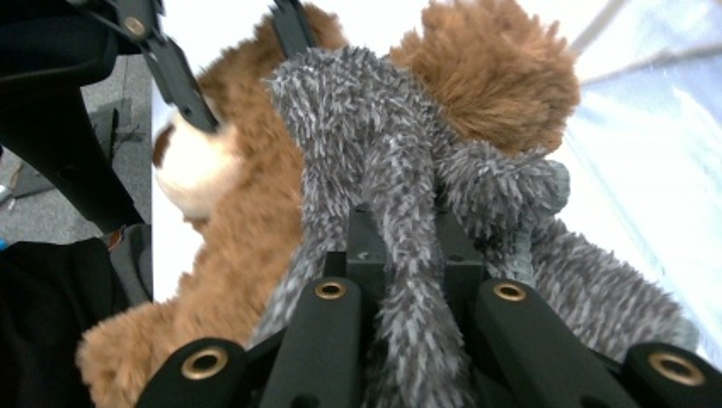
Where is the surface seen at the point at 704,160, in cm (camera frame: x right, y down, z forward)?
(22.6, -2.8, 24.2)

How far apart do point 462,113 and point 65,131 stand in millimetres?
433

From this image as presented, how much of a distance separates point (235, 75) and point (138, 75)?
5.053ft

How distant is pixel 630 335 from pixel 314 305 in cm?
7.2

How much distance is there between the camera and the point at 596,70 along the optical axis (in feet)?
0.964

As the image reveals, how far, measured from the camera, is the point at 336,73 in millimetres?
114

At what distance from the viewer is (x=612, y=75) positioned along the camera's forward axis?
0.290 metres

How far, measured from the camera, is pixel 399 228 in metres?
0.080

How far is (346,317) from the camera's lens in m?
0.062

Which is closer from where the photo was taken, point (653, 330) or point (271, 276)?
point (653, 330)

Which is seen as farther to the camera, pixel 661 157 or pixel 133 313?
pixel 661 157

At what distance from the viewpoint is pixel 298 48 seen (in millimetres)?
153

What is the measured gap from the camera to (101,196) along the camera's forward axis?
46.2cm

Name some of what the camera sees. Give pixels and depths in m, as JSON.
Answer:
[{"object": "grey furry cloth", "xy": [401, 221], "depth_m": 0.082}]

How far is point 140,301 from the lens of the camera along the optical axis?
336 millimetres

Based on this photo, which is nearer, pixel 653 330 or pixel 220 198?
pixel 653 330

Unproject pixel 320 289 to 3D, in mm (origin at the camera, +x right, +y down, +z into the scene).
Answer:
(-8, 16, 71)

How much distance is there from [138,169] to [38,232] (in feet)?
1.055
